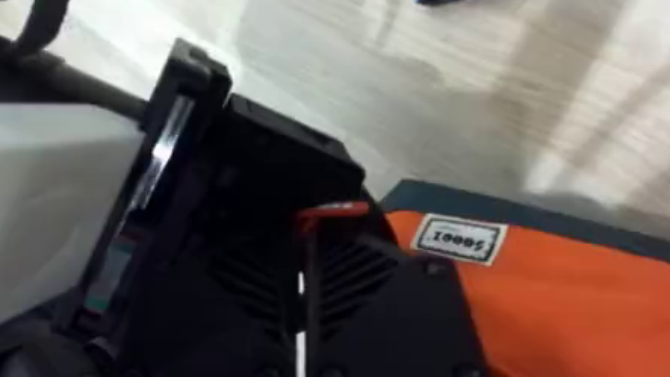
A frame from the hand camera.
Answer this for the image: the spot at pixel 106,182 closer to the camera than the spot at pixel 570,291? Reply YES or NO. YES
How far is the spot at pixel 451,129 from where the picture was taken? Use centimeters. 28.5 cm
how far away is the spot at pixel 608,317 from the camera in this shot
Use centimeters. 19.5 cm
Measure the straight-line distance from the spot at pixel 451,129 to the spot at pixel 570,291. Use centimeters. 10.7 cm
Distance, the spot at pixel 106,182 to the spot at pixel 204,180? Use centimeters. 3.2 cm
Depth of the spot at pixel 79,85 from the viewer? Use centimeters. 17.5 cm
